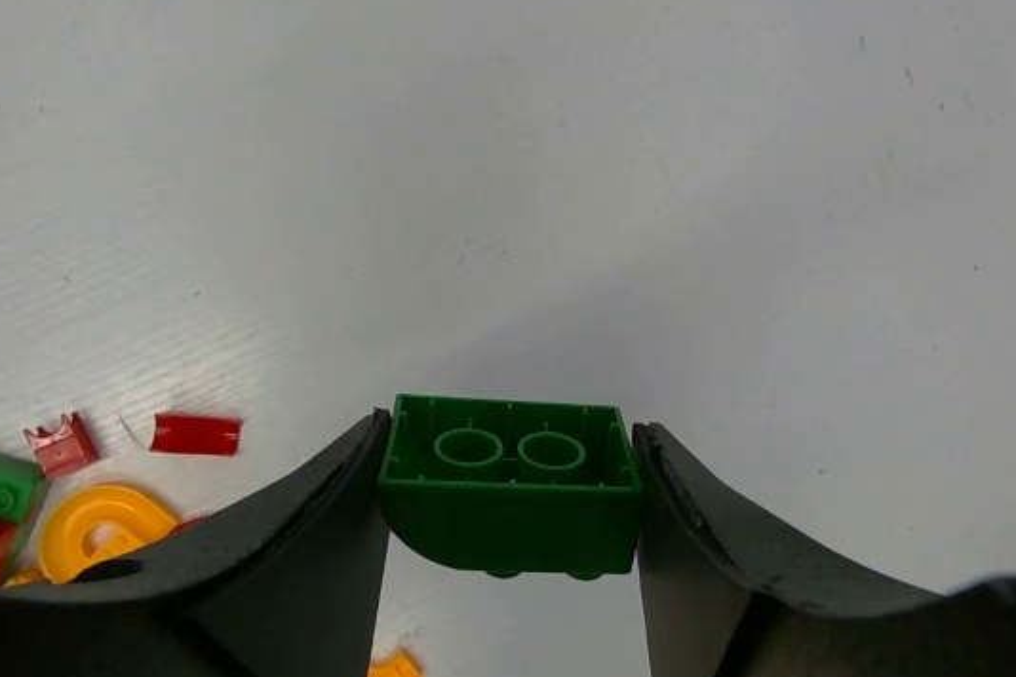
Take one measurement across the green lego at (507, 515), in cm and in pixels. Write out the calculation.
Physical size ~ 3.6 cm
Edges: (504, 577), (514, 403)
Size in the image = sqrt((514 - 504)**2 + (577 - 403)**2) = 174 px
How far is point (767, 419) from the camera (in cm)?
40.1
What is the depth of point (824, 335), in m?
0.413
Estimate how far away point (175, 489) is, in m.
0.318
